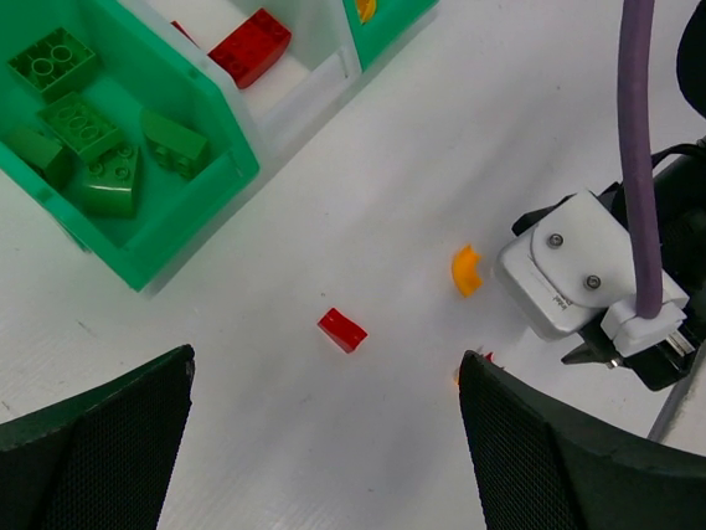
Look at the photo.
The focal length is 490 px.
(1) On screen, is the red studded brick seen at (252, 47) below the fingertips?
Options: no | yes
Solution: no
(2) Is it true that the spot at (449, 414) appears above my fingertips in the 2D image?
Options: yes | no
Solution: no
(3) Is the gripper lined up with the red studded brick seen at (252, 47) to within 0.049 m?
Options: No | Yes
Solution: No
